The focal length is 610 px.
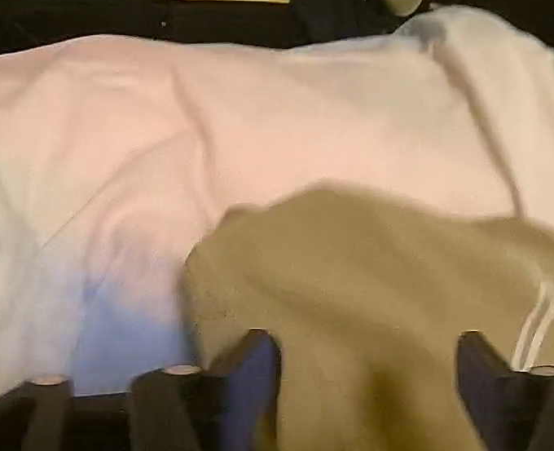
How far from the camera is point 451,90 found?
37.8 centimetres

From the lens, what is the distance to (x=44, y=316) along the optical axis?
214 millimetres

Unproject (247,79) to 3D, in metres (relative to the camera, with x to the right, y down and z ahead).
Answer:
(-0.017, -0.080, 0.330)

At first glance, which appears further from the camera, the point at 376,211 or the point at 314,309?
the point at 376,211

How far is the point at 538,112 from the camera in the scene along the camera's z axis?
359 mm

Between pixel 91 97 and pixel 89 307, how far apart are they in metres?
0.121

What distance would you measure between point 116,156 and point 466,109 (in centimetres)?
21.3

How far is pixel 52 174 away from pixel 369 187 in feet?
0.492

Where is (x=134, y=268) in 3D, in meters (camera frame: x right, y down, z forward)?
(-0.057, 0.017, 0.239)

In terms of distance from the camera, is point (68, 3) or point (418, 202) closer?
point (418, 202)

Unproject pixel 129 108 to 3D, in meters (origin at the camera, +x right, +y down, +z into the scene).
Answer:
(-0.074, -0.057, 0.295)

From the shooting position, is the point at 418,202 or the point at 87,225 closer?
the point at 87,225

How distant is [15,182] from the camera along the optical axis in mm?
250

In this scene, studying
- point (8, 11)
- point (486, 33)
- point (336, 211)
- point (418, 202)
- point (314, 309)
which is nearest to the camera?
point (314, 309)

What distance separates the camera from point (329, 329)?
0.625ft

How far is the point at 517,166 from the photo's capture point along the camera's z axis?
1.045 ft

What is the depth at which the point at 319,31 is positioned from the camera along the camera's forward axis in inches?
32.15

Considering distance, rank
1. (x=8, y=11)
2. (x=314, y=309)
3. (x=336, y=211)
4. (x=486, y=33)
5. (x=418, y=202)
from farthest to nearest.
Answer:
(x=8, y=11)
(x=486, y=33)
(x=418, y=202)
(x=336, y=211)
(x=314, y=309)

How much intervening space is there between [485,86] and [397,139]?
0.090 meters

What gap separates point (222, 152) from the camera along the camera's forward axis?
28.9 cm

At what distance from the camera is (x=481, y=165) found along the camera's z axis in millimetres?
320

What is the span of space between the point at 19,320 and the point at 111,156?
0.304ft

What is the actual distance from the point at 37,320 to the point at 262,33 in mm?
658
